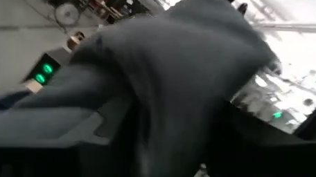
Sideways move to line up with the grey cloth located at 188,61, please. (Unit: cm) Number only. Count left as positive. -0.5
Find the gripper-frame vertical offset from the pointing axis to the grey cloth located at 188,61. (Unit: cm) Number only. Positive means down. -2.5
